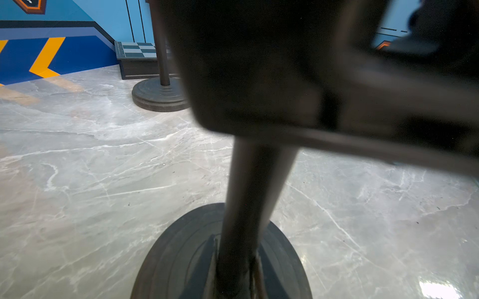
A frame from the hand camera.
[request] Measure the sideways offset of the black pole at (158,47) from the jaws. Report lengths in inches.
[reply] Left by 4.8 in
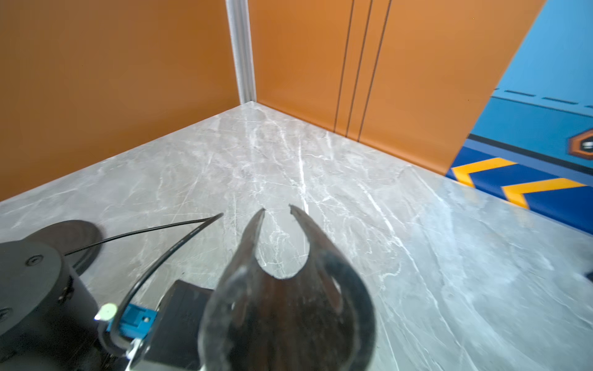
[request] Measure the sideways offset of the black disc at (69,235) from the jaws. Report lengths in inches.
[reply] Left by 12.4 in
